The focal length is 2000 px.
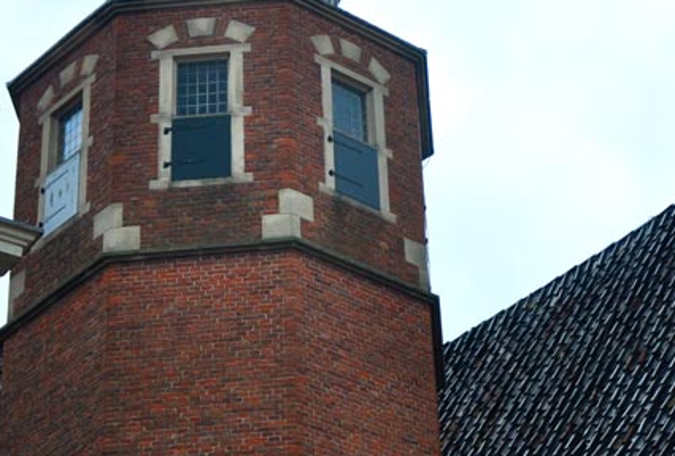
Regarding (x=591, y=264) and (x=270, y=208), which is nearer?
(x=270, y=208)

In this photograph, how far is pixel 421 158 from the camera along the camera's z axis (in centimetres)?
2184

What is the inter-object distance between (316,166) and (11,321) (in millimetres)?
3470

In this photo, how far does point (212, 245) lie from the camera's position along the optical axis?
19.4 meters

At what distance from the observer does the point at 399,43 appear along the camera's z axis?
2192 centimetres

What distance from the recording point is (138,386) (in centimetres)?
1862

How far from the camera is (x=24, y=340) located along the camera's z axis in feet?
66.5

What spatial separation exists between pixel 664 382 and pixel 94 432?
223 inches

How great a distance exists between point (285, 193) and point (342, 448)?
2649 millimetres

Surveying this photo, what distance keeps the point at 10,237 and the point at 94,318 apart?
146 inches

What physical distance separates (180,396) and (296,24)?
4518 mm

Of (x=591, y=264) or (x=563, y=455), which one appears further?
(x=591, y=264)

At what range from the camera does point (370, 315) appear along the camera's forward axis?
19764 mm

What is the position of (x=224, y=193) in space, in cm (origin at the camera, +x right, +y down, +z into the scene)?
(-110, -34, 1970)

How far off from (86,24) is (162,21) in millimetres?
948

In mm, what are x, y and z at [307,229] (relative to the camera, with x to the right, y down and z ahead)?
(-294, 14, 19614)

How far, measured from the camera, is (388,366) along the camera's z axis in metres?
19.7

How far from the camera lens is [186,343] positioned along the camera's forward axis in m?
18.8

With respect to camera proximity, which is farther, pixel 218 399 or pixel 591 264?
pixel 591 264

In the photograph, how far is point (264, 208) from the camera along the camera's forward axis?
1958cm

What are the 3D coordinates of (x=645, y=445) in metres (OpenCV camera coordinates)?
(2.91, 2.06, 18.92)
